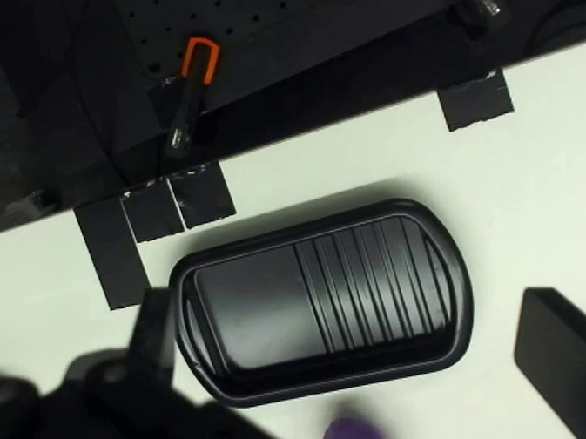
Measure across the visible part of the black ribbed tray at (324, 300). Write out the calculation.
Actual size: about 15.2 cm
Edges: (305, 222), (337, 389)
Apparent size = sqrt((337 - 305)^2 + (389 - 222)^2) = 170 px
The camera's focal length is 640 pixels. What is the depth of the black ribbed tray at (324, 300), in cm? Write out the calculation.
Depth = focal length * actual size / apparent size = 640 * 15.2 / 170 = 57.2 cm
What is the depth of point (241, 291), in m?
0.589
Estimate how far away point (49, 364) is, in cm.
67.5
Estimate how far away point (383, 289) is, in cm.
55.5
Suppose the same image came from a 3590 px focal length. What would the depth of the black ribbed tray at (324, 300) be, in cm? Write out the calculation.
Depth = focal length * actual size / apparent size = 3590 * 15.2 / 170 = 321.0 cm
